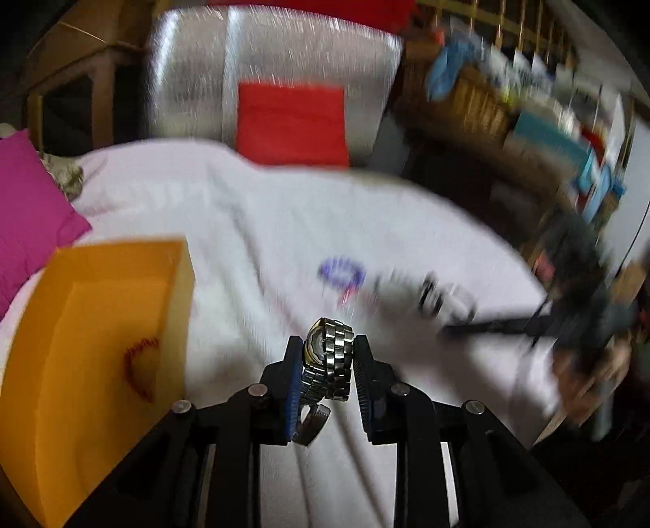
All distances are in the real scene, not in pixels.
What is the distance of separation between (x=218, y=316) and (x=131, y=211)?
0.350 metres

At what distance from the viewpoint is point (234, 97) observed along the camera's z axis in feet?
2.365

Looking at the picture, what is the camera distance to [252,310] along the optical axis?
0.845ft

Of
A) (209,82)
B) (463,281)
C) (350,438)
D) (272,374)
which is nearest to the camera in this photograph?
(272,374)

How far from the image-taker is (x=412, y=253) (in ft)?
1.330

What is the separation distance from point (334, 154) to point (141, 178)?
62.9 cm

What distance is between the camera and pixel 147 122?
651 mm

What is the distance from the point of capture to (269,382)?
0.274 ft

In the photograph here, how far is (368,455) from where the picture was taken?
0.167m

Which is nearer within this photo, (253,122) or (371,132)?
(253,122)

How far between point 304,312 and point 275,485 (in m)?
0.177

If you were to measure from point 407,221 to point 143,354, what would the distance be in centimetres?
51.0

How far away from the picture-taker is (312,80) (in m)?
0.752

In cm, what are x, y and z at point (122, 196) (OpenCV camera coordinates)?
(-43.7, -17.8, 38.6)

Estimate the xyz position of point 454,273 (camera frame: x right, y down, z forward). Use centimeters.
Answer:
(22.8, -1.0, 39.8)

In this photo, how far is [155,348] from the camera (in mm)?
191

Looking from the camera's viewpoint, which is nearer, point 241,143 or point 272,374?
point 272,374

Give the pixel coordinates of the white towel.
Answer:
(284, 228)
